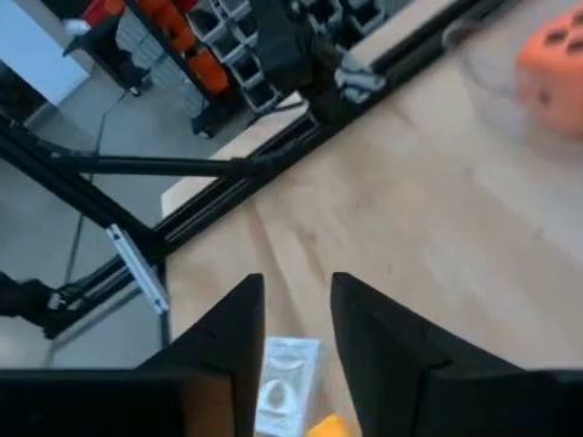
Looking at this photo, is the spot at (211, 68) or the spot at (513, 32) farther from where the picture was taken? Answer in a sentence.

The spot at (211, 68) is deeper.

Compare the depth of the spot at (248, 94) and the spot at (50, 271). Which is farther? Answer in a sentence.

The spot at (50, 271) is further away.

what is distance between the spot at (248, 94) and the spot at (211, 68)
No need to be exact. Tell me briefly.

Around 19 inches.

